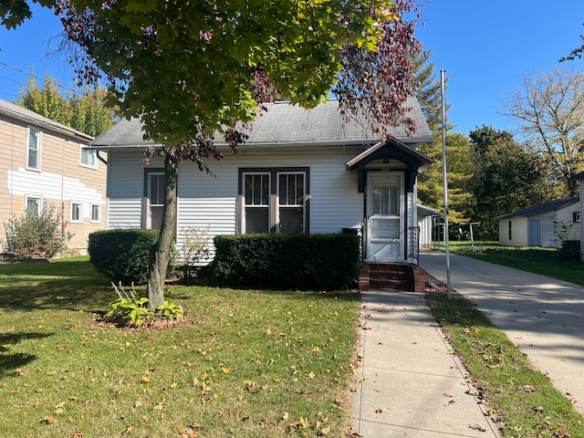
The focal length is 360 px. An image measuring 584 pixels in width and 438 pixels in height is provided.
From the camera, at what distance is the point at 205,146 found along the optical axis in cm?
684

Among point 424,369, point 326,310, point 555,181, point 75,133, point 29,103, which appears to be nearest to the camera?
point 424,369

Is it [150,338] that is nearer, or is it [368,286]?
[150,338]

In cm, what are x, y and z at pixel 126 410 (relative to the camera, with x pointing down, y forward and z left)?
(166, 317, 144)

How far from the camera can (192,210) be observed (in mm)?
10992

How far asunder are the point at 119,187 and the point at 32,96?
917 inches

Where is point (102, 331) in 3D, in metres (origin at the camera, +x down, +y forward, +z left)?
(1.66, 5.36, 2.79)

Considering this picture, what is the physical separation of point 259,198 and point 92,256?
4.69 meters

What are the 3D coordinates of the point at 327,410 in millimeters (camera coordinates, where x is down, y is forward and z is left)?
(1683, 3203, -309)

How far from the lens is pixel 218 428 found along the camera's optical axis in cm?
292

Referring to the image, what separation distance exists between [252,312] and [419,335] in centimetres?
282

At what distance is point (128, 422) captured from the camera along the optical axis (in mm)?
2994

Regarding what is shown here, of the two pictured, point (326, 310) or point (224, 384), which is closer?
point (224, 384)

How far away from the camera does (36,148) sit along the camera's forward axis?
17172 millimetres

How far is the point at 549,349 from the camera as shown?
15.9ft

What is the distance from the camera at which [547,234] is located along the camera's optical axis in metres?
27.8

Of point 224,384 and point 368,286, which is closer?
point 224,384

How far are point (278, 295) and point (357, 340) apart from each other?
3.24 metres

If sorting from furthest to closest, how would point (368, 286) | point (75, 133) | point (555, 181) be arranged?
1. point (555, 181)
2. point (75, 133)
3. point (368, 286)

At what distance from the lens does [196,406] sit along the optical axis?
3.24 metres

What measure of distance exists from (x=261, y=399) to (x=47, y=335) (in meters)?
3.63

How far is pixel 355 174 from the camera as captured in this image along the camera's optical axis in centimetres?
1013

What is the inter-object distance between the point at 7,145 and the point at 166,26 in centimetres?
1634
